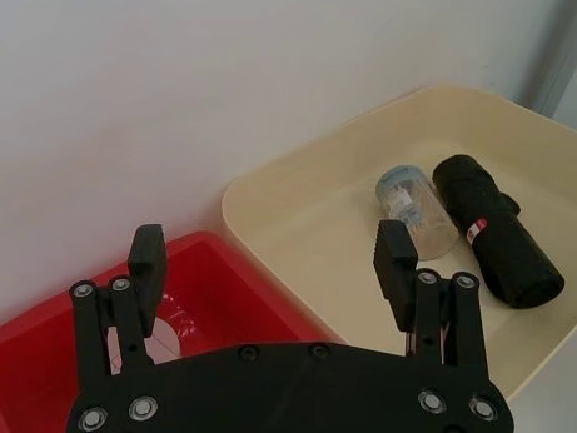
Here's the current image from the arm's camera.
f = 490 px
- Give me the depth of point (285, 235). (Unit: centimetres)
= 49.3
- how far away is point (437, 419) from the camera in this shot
(Unit: centimetres)
= 10.7
- Please tell me whether point (490, 41) or point (235, 243) is farther from the camera.
= point (490, 41)
- What is the distance between point (490, 41) and point (195, 50), measured point to point in centimetres?
= 48.2
- From where the camera is, is point (195, 50) the more distant one compared to point (299, 127)? Return a boolean.
= False
- Please report the distance between the lens and point (225, 66). (Unit: centimetres)
= 32.9
